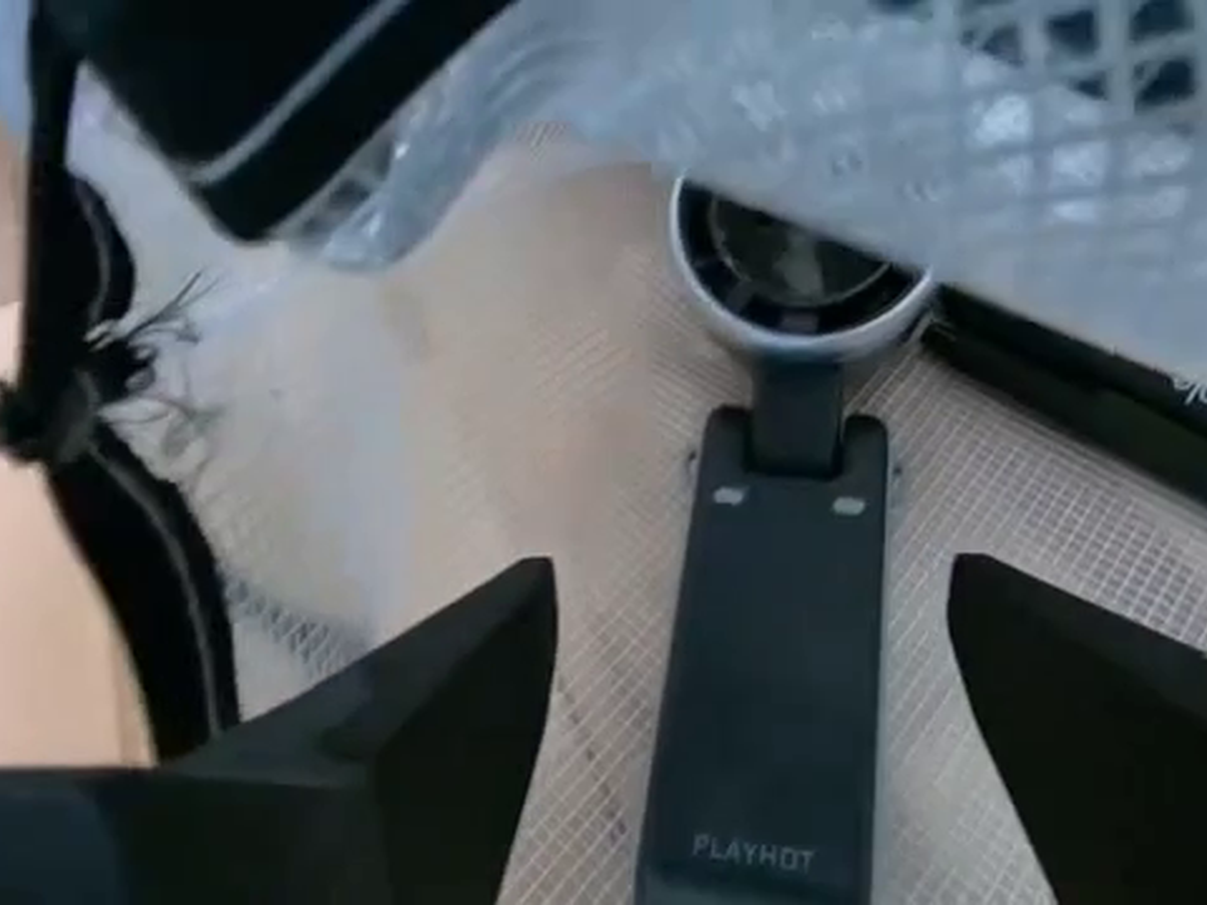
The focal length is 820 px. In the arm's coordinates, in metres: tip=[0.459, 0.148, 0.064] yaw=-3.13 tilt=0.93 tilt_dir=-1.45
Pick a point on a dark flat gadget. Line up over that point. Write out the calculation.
Dark flat gadget: pixel (768, 680)
Spot straight below the gripper: (781, 701)
Offset right in the picture: about -0.003 m
Offset up in the picture: about 0.004 m
Picture right, in the arm's axes = (cos(yaw), sin(yaw)) = (cos(-3.13), sin(-3.13)) = (-1.000, -0.012)
Picture up, in the arm's axes = (-sin(yaw), cos(yaw)) = (0.012, -1.000)
Move = offset right * picture right + offset up * picture up = -0.003 * (-1.000, -0.012) + 0.004 * (0.012, -1.000) = (0.003, -0.004) m
Target = tip + move = (0.459, 0.148) + (0.003, -0.004) = (0.462, 0.144) m
Distance to move = sqrt(0.003^2 + (-0.004)^2) = 0.005 m
Lined up already (within 0.02 m)? 0.005 < 0.02, so yes
